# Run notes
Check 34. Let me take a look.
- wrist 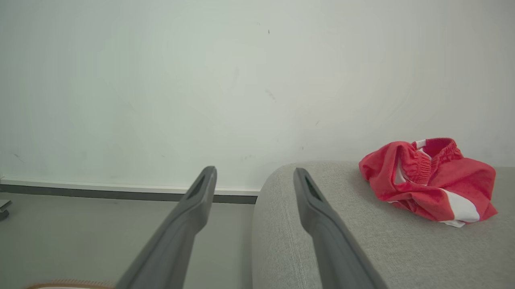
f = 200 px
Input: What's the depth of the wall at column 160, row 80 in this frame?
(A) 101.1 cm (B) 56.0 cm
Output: (B) 56.0 cm
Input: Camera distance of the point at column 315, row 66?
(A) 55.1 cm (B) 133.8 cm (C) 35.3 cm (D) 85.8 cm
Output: (A) 55.1 cm
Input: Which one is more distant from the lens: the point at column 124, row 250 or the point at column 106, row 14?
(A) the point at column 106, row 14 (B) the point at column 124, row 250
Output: (B) the point at column 124, row 250
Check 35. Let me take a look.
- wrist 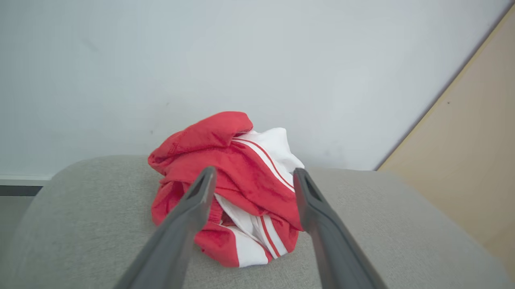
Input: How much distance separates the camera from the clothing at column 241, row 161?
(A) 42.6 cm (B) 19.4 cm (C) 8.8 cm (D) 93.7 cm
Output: (B) 19.4 cm
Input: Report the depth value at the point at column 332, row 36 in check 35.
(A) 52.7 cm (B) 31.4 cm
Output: (A) 52.7 cm
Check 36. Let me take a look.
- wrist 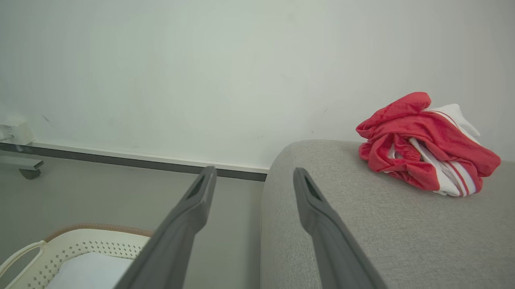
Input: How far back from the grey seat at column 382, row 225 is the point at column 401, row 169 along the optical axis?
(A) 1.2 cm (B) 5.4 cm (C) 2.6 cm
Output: (B) 5.4 cm
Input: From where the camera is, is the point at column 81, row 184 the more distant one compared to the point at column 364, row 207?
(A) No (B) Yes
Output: (B) Yes
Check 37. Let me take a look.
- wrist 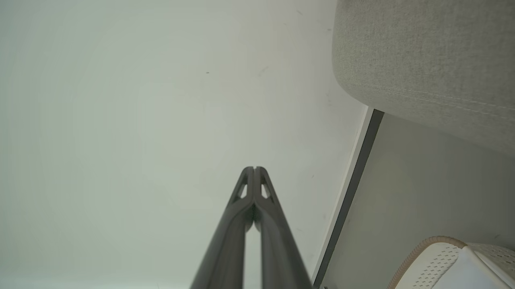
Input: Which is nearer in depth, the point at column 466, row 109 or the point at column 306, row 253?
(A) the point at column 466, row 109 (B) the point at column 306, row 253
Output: (A) the point at column 466, row 109
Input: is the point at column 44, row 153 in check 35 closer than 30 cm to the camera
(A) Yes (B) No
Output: (B) No
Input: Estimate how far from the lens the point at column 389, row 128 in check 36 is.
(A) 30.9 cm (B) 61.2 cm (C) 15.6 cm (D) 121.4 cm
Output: (A) 30.9 cm
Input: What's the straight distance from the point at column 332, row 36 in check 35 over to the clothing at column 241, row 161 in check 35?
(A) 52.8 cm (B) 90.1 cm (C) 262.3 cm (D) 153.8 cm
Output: (A) 52.8 cm
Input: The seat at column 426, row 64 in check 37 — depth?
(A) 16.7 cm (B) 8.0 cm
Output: (A) 16.7 cm
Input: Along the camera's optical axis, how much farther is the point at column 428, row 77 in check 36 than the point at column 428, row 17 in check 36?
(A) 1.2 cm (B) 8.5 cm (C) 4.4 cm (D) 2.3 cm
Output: (B) 8.5 cm
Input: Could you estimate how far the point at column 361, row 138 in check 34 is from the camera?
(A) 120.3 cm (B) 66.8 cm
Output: (B) 66.8 cm
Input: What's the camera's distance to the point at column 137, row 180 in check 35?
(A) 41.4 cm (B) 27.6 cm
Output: (B) 27.6 cm
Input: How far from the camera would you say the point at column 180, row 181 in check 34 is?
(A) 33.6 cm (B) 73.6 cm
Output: (B) 73.6 cm
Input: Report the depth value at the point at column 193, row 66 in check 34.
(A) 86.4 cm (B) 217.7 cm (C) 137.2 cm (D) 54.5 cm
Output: (D) 54.5 cm
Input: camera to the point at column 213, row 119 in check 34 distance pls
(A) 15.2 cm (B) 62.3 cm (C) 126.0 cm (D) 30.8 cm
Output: (B) 62.3 cm
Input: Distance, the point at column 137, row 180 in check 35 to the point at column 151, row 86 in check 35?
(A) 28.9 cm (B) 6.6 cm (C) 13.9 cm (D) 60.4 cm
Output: (A) 28.9 cm
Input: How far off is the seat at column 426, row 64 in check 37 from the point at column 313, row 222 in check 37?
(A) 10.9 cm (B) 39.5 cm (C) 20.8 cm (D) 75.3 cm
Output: (D) 75.3 cm
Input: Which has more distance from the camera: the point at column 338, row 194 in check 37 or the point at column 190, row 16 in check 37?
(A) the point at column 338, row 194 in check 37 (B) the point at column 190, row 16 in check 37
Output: (A) the point at column 338, row 194 in check 37
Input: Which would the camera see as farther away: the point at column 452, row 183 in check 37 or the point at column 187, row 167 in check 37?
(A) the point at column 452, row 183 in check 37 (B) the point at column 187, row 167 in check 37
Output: (B) the point at column 187, row 167 in check 37
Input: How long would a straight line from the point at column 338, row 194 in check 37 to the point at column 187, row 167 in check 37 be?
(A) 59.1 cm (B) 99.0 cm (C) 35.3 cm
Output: (A) 59.1 cm
